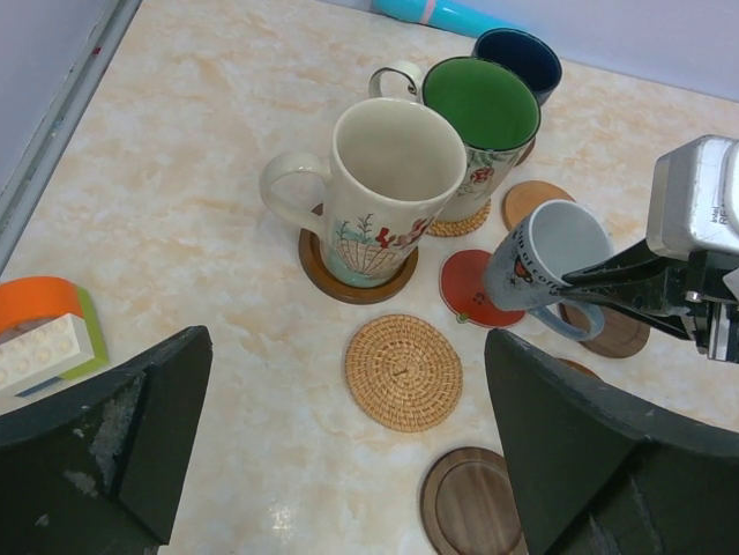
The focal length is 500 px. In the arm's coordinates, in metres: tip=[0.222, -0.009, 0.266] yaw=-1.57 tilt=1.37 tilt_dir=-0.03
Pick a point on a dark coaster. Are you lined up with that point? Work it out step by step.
Dark coaster: pixel (355, 295)
Going straight down, the gripper lands at: (288, 466)
Error right in the image ≈ 0.048 m
Error up in the image ≈ 0.139 m
Image right, in the arm's axes = (cos(yaw), sin(yaw)) = (cos(-1.57), sin(-1.57)) = (0.001, -1.000)
Image up, in the arm's axes = (-sin(yaw), cos(yaw)) = (1.000, 0.001)
Move = error right × image right + error up × image up = 0.048 × (0.001, -1.000) + 0.139 × (1.000, 0.001) = (0.139, -0.048) m
Goal = tip + move = (0.222, -0.009) + (0.139, -0.048) = (0.361, -0.057) m
Distance to move = √(0.139² + (-0.048)²) = 0.147 m
Lined up (within 0.02 m)? 0.147 ≥ 0.02, so no
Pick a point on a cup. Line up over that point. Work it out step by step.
Cup: pixel (392, 174)
Going straight down, the gripper lands at: (288, 466)
Error right in the image ≈ 0.064 m
Error up in the image ≈ 0.211 m
Image right, in the arm's axes = (cos(yaw), sin(yaw)) = (cos(-1.57), sin(-1.57)) = (0.001, -1.000)
Image up, in the arm's axes = (-sin(yaw), cos(yaw)) = (1.000, 0.001)
Move = error right × image right + error up × image up = 0.064 × (0.001, -1.000) + 0.211 × (1.000, 0.001) = (0.211, -0.064) m
Goal = tip + move = (0.222, -0.009) + (0.211, -0.064) = (0.433, -0.073) m
Distance to move = √(0.211² + (-0.064)²) = 0.220 m
Lined up to begin with (within 0.02 m)? 0.220 ≥ 0.02, so no
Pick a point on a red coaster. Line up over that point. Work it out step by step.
Red coaster: pixel (463, 268)
Going straight down, the gripper lands at: (288, 466)
Error right in the image ≈ 0.153 m
Error up in the image ≈ 0.179 m
Image right, in the arm's axes = (cos(yaw), sin(yaw)) = (cos(-1.57), sin(-1.57)) = (0.001, -1.000)
Image up, in the arm's axes = (-sin(yaw), cos(yaw)) = (1.000, 0.001)
Move = error right × image right + error up × image up = 0.153 × (0.001, -1.000) + 0.179 × (1.000, 0.001) = (0.179, -0.153) m
Goal = tip + move = (0.222, -0.009) + (0.179, -0.153) = (0.401, -0.162) m
Distance to move = √(0.179² + (-0.153)²) = 0.235 m
Lined up to begin with (within 0.02 m)? 0.235 ≥ 0.02, so no
